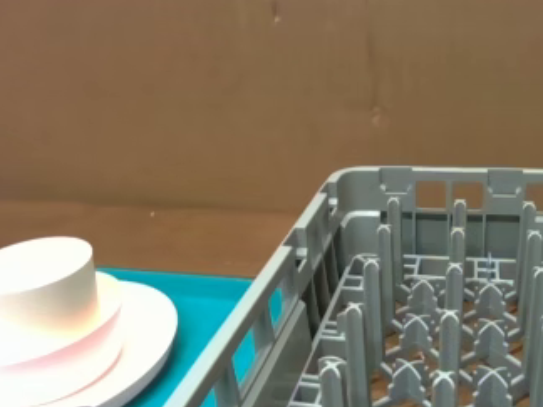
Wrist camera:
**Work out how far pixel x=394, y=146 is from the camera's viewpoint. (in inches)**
roughly 23.7 inches

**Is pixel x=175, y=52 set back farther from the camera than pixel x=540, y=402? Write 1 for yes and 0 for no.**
1

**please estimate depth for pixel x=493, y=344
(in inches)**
roughly 13.8 inches

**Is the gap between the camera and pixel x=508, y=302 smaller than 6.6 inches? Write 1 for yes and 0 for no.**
0

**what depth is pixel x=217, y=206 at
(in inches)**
roughly 28.6 inches

